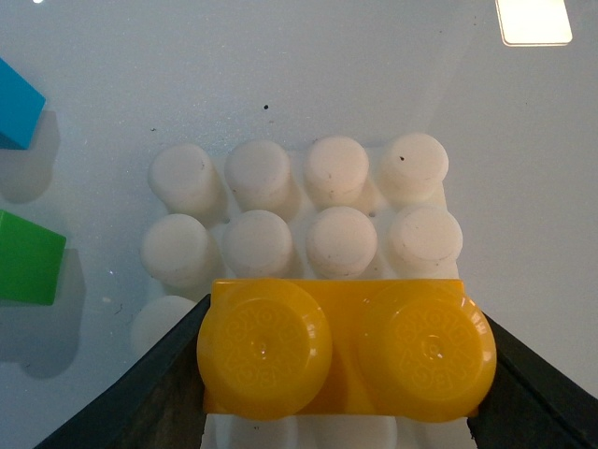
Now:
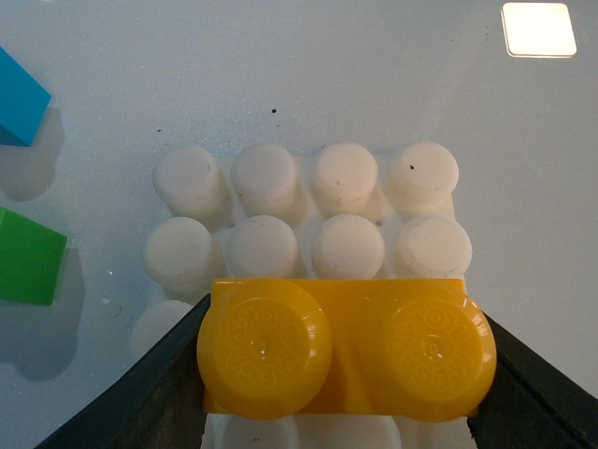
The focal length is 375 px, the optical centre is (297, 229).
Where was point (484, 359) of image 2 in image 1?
on the gripper
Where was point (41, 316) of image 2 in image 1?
[43, 316]
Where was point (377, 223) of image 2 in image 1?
[370, 214]
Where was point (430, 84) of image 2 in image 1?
[420, 76]
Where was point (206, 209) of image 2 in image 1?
[201, 205]
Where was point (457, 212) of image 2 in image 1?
[449, 202]
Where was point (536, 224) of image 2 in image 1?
[527, 211]
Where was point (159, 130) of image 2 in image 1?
[153, 129]
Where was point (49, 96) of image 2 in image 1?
[44, 100]
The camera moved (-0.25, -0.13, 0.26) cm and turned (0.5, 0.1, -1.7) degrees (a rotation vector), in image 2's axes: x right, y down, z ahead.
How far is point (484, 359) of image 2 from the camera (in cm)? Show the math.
Same point in image 1: it moves with the camera, so can't triangulate
Estimated depth: about 6.7 cm
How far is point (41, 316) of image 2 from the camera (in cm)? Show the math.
Same point in image 1: (43, 316)
Lens distortion: small
Corrected for the turn = (43, 316) rotated by (-0.5, -0.1, 1.7) degrees = (39, 312)
Parallax in y = 312 - 316 = -4 px, too small to triangulate
Estimated depth: about 15.6 cm
